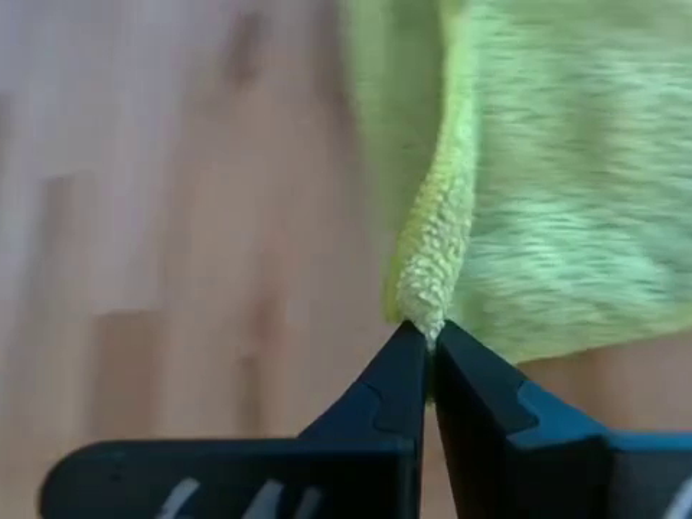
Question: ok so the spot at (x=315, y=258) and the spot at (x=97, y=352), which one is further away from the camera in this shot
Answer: the spot at (x=97, y=352)

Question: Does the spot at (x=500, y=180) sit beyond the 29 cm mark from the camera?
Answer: nope

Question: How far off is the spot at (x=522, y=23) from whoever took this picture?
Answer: roughly 13.0 cm

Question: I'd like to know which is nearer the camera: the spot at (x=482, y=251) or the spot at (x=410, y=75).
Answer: the spot at (x=482, y=251)

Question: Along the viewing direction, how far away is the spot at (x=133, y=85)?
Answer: roughly 21.3 cm

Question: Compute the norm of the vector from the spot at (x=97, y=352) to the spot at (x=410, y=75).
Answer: roughly 15.6 cm

